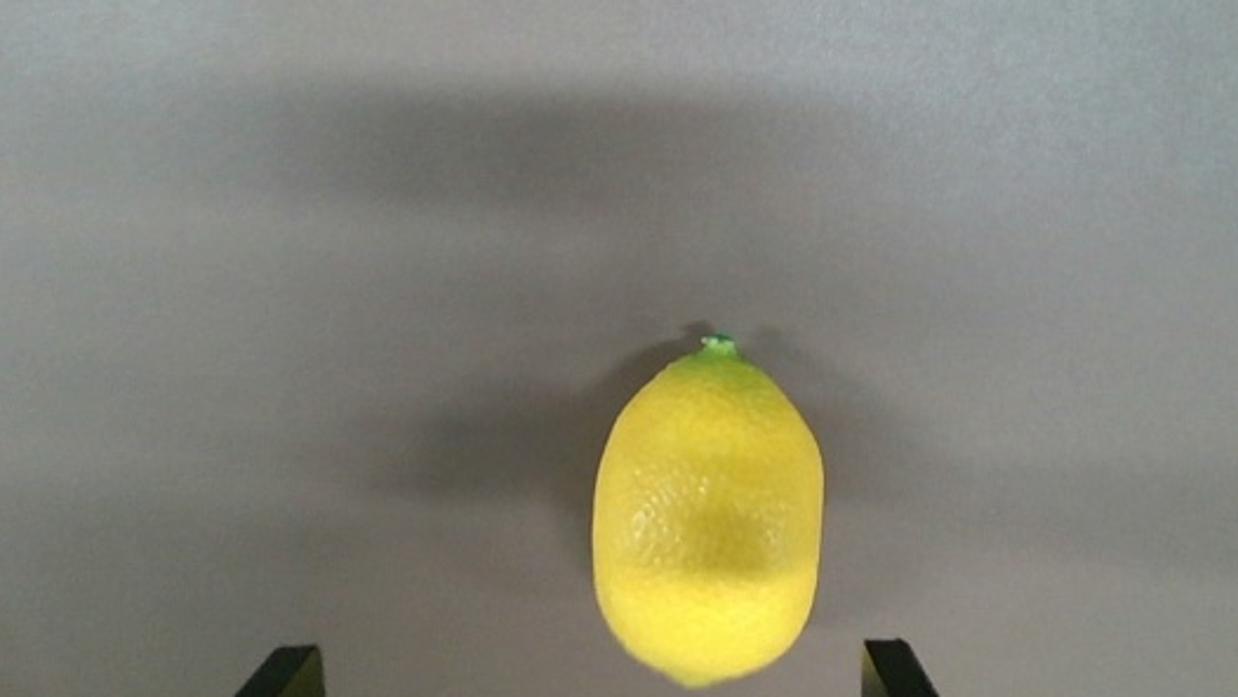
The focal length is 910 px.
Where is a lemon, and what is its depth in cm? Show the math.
Pixel: (709, 476)
Opposite edges: (708, 337), (708, 684)
Size in the image = 684 - 337 = 347 px
True size ≈ 9.5 cm
Distance = focal length * true size / size in the image = 910 * 9.5 / 347 = 24.9 cm
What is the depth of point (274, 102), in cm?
26.5
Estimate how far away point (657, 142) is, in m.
0.26
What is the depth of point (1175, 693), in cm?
28.2
